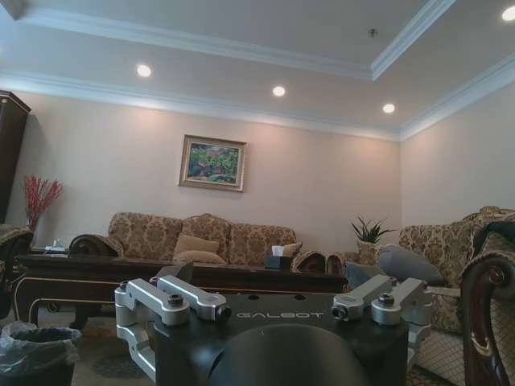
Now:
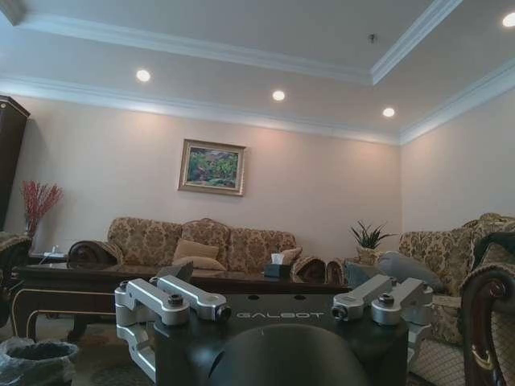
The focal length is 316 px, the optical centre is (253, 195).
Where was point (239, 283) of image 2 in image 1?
[240, 273]
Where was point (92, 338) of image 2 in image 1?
[93, 329]
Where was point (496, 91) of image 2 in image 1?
[496, 86]
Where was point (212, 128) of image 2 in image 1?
[212, 124]
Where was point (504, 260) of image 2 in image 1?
[503, 248]
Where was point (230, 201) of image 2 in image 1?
[231, 196]
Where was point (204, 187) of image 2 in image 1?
[205, 183]
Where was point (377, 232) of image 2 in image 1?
[377, 227]
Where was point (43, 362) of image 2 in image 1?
[46, 344]
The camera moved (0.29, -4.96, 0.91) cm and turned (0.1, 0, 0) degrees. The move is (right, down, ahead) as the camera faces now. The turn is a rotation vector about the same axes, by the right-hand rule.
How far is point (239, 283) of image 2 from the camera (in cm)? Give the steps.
In image 1: (240, 273)
Lens distortion: small
Corrected for the turn = (240, 273) rotated by (-0.1, 0, 0) degrees = (240, 274)
Shift in y = 274 - 283 = -9 px, too small to triangulate
Estimated depth ≈ 163.5 cm
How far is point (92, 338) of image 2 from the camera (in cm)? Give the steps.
In image 1: (93, 329)
Lens distortion: small
Corrected for the turn = (93, 329) rotated by (-0.1, 0, 0) degrees = (93, 330)
Shift in y = 330 - 338 = -8 px, too small to triangulate
Estimated depth ≈ 218.0 cm
